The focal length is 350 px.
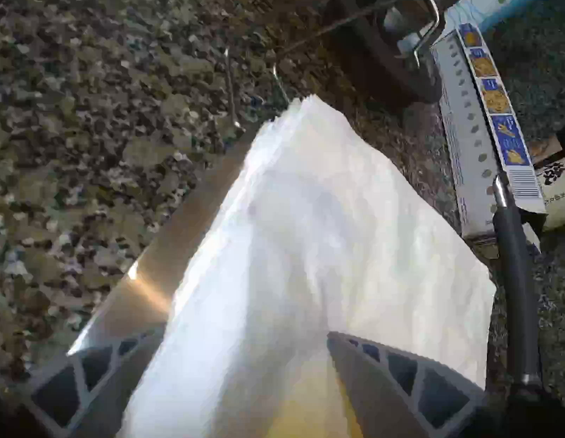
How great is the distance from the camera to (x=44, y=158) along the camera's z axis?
12.0 centimetres

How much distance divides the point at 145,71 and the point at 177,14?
58 mm

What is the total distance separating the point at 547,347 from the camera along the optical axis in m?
0.375

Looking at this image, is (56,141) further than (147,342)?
Yes

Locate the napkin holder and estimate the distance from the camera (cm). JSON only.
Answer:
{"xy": [136, 284], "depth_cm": 11.3}

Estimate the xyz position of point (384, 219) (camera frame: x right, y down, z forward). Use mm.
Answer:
(47, 0, 160)

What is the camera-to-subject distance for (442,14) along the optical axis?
0.287 m

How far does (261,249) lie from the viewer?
0.333 ft

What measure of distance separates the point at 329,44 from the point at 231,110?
157 millimetres

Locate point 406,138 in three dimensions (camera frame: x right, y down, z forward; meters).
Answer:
(0.117, -0.076, 0.329)

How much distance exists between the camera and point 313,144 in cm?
14.6

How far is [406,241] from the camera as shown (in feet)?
0.546

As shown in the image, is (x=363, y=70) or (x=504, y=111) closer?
(x=363, y=70)

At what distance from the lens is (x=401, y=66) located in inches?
11.55

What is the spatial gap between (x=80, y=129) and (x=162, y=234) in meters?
0.058

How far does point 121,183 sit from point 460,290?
18.0cm

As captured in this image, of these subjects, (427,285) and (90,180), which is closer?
(90,180)

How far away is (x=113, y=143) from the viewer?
141 millimetres
